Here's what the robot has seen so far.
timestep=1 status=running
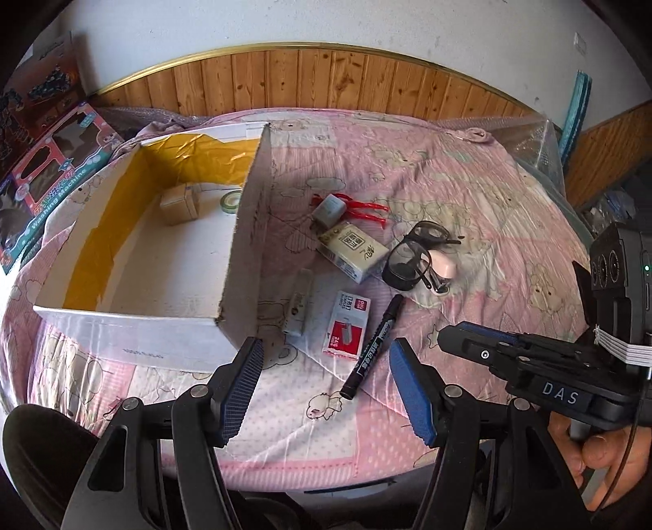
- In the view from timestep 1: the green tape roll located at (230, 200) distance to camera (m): 0.366
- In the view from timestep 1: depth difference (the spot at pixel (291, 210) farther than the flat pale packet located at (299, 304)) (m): 0.101
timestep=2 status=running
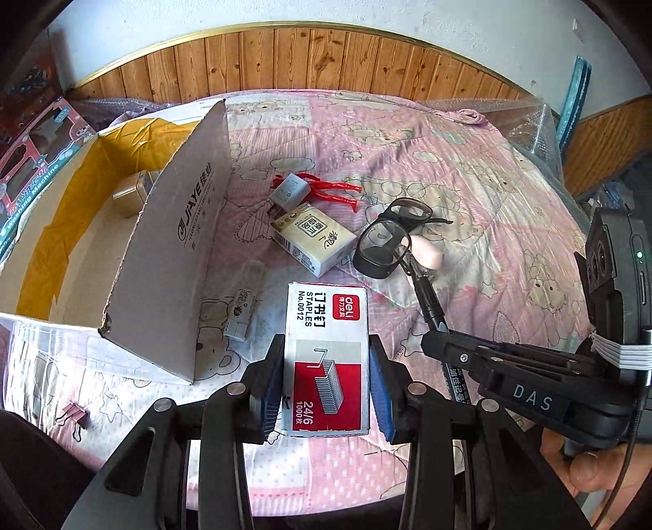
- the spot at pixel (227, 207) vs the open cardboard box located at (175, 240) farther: spot at pixel (227, 207)
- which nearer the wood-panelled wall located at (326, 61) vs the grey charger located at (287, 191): grey charger
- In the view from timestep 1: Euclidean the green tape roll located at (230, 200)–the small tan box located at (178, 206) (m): 0.087
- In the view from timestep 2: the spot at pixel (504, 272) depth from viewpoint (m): 0.280
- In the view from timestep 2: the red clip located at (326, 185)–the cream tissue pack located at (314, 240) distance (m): 0.112
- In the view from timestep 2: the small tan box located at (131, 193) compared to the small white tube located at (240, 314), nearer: small white tube
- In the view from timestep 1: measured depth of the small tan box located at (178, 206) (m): 0.313
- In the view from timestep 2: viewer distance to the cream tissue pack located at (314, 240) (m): 0.242
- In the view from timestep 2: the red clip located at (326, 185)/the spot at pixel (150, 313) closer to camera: spot at pixel (150, 313)
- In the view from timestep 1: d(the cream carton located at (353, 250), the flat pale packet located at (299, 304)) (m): 0.088
